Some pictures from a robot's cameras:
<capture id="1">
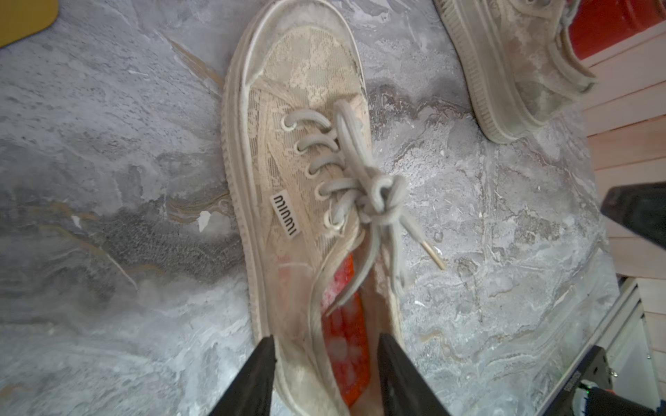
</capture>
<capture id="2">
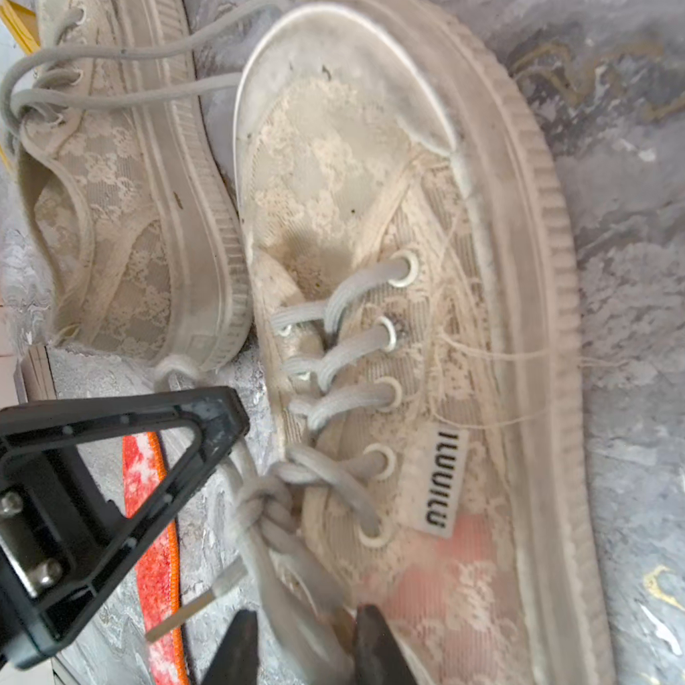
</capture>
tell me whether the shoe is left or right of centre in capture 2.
left
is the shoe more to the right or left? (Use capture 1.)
right
